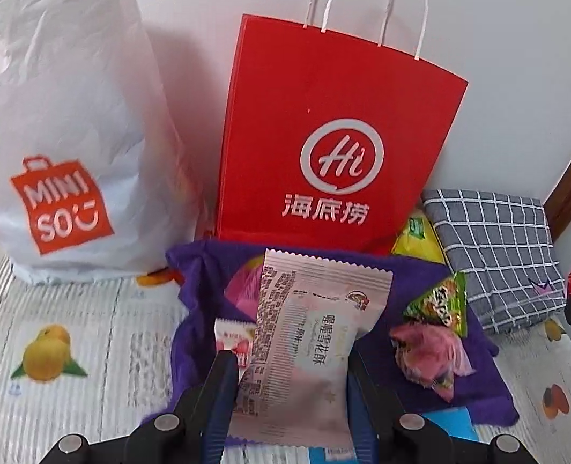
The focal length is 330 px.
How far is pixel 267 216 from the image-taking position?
1.168 ft

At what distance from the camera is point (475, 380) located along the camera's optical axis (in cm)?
30.2

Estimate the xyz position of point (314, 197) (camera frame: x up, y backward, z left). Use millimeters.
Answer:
(36, -346, -31)

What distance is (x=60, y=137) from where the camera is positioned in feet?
0.663

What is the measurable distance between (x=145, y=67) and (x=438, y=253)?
420 mm

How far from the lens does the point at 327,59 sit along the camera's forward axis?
0.826 ft

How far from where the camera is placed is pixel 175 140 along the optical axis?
32.3cm

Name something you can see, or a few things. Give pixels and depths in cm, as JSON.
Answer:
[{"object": "pale pink snack packet", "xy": [310, 348], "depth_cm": 11.5}, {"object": "white MINISO plastic bag", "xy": [52, 129], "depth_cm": 19.5}, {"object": "purple cloth", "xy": [192, 332], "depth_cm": 26.6}]

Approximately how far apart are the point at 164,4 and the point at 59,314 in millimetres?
346

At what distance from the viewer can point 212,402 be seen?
3.06 inches

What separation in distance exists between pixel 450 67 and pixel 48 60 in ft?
1.472

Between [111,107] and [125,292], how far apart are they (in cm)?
20.0

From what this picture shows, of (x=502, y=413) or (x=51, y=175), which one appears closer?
(x=51, y=175)

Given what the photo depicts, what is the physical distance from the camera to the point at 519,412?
28.8 centimetres

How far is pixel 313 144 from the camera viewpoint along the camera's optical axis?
304 millimetres

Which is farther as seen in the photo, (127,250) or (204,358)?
(127,250)

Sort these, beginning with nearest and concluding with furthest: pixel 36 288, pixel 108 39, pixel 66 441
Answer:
pixel 66 441, pixel 108 39, pixel 36 288

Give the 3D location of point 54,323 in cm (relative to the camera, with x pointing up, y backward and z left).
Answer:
(-8.5, -27.0, 23.9)
